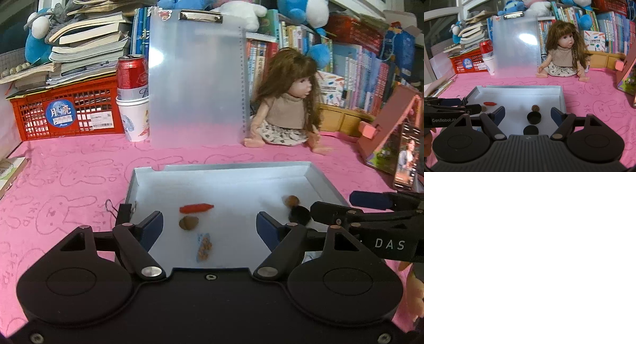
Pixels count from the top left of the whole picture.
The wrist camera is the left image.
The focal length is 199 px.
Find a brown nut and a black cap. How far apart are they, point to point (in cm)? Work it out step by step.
Brown nut: at (189, 222), depth ≈ 23.1 cm
Black cap: at (299, 215), depth ≈ 25.4 cm
Gap in the image plane ≈ 15.1 cm
Depth gap = 25.4 - 23.1 = 2.3 cm
Total distance = √(gap in the image plane² + depth gap²) = √(15.1² + 2.3²) = 15.3 cm
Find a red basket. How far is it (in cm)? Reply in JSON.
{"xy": [66, 113], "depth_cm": 40.0}
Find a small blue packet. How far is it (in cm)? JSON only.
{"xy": [204, 247], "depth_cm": 20.6}
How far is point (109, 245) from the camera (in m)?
0.08
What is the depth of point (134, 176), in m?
0.28
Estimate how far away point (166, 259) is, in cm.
19.8
